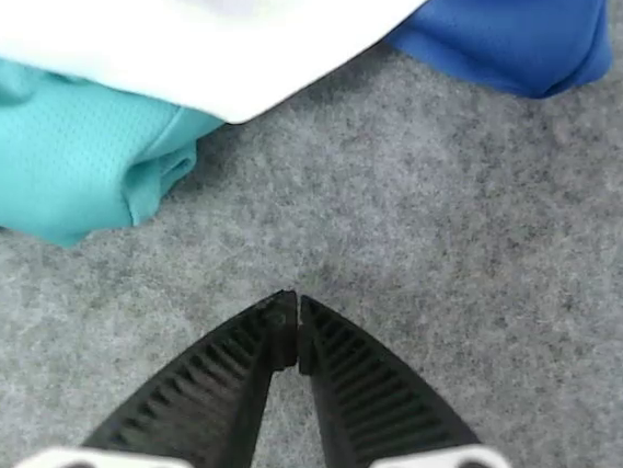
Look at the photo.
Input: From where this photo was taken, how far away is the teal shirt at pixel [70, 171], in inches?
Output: 4.1 inches
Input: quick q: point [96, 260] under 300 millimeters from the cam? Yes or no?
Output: yes
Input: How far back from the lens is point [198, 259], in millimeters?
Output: 140 millimeters
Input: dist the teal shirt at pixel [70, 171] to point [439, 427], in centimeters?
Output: 8.6 centimeters
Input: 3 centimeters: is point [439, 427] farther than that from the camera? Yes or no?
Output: yes
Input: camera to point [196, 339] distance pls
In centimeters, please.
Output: 13.8 centimeters
